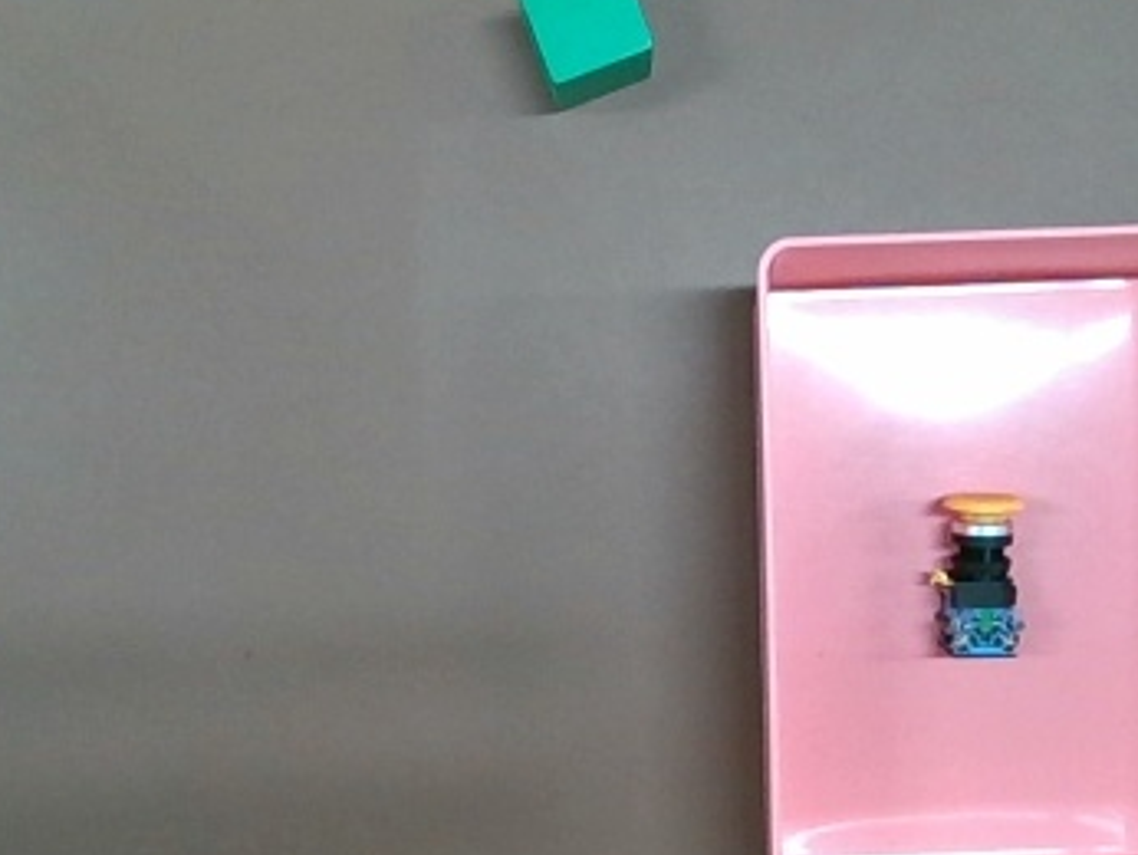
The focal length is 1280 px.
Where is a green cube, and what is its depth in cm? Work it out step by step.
Position in the image: (580, 8)
Edges: (536, 45), (638, 8)
Span in pixels = sqrt((638 - 536)^2 + (45 - 8)^2) = 109 px
Real span: about 4.9 cm
Distance = focal length * real span / span in pixels = 1280 * 4.9 / 109 = 57.5 cm
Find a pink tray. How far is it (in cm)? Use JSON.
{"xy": [1100, 794], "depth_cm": 66.1}
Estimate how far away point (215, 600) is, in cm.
65.6
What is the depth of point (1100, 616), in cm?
64.9
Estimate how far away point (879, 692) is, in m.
0.66
